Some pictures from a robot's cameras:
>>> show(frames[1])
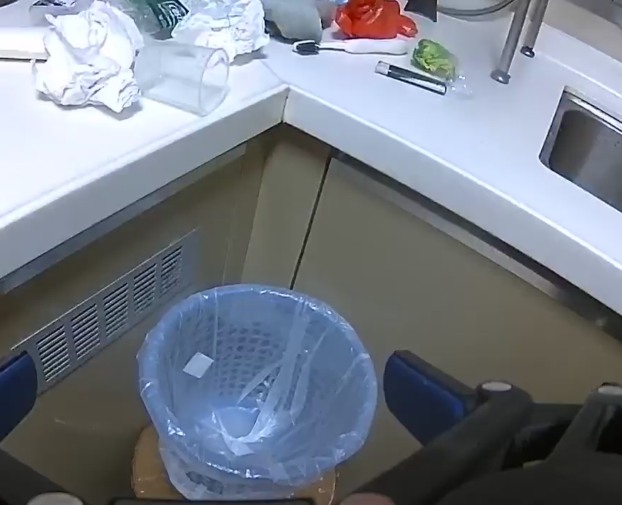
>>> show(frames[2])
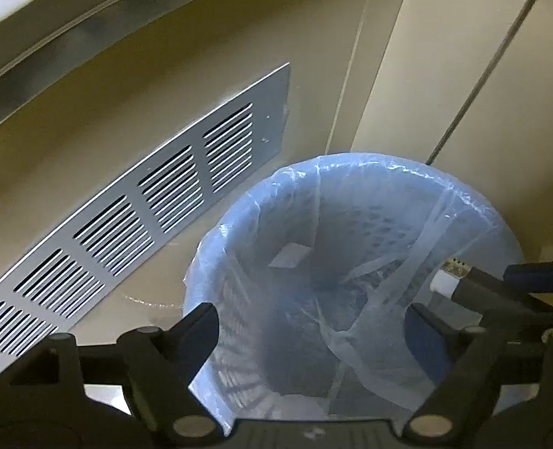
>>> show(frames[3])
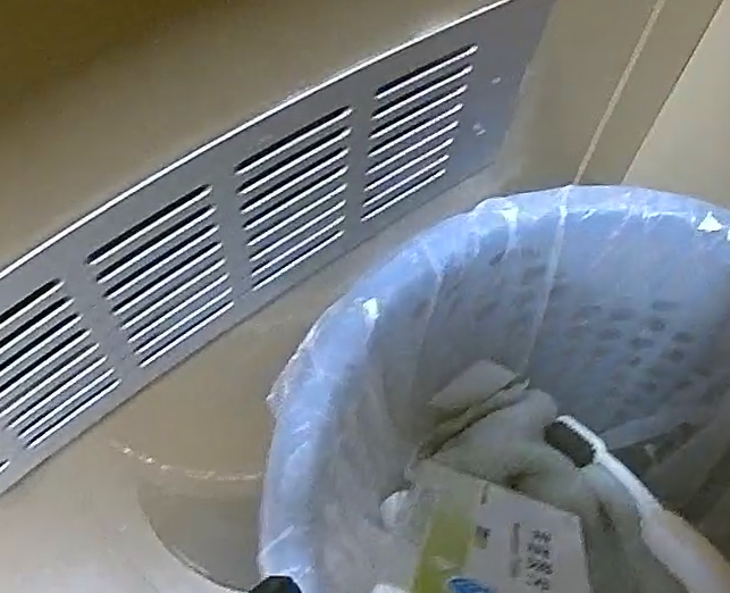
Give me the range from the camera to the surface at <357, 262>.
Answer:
10.4 inches
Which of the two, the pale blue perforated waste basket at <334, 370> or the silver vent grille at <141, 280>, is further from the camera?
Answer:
the pale blue perforated waste basket
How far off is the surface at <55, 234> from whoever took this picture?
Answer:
6.4 inches
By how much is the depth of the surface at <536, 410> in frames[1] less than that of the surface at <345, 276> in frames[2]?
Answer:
13.0 inches
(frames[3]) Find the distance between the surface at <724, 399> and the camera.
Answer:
13.4 inches
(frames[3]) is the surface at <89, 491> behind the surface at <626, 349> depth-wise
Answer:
no
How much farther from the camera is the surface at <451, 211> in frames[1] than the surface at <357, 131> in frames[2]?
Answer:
5.0 inches
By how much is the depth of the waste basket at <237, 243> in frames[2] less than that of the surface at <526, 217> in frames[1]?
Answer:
6.1 inches
